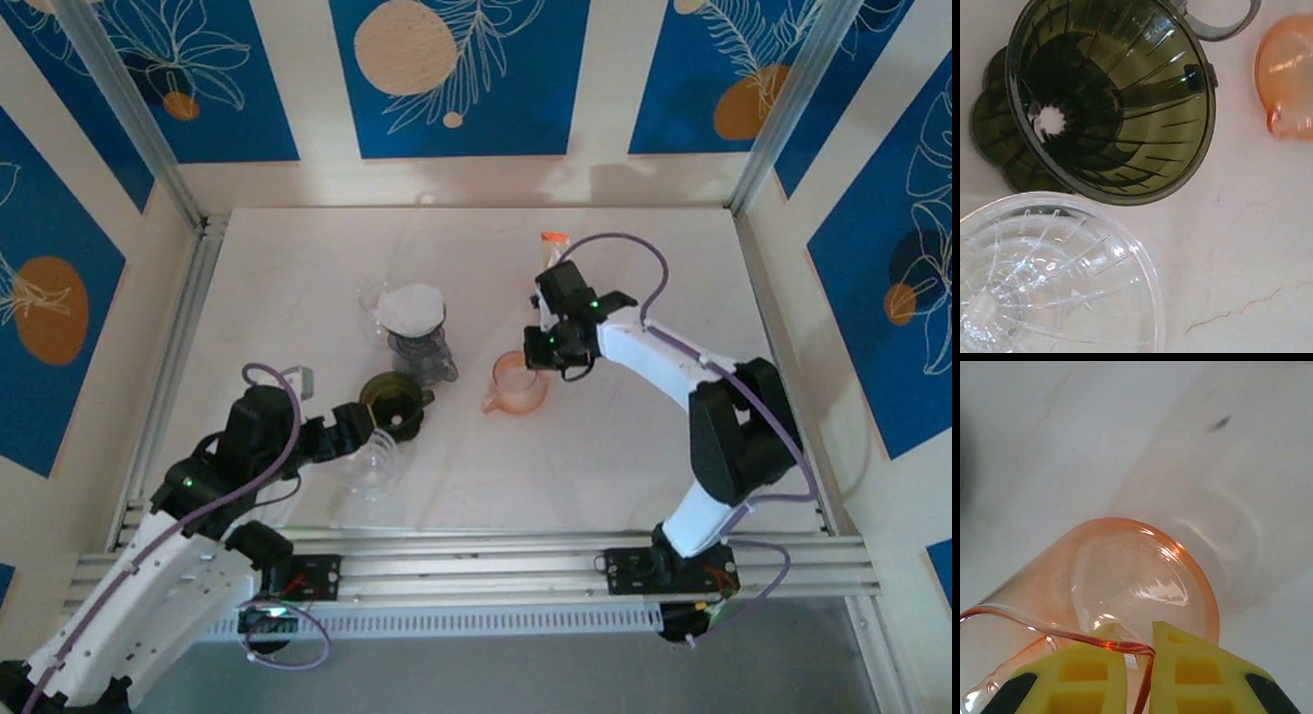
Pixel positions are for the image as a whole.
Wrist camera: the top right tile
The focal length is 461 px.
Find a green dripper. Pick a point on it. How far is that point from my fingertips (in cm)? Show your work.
Where the fingertips would meet: pixel (1119, 289), depth ≈ 9.4 cm
Green dripper: pixel (1111, 90), depth ≈ 25.8 cm
Ahead = object depth − fingertip depth = 25.8 − 9.4 = 16.4 cm
Right of the fingertips ≈ -0.2 cm
Down from the fingertips ≈ -5.1 cm
Straight-line distance = √(ahead² + right² + down²) = √(16.4² + (-0.2)² + (-5.1)²) = 17.2 cm
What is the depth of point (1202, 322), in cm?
29.6
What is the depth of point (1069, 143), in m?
0.257
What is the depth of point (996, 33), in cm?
26.4
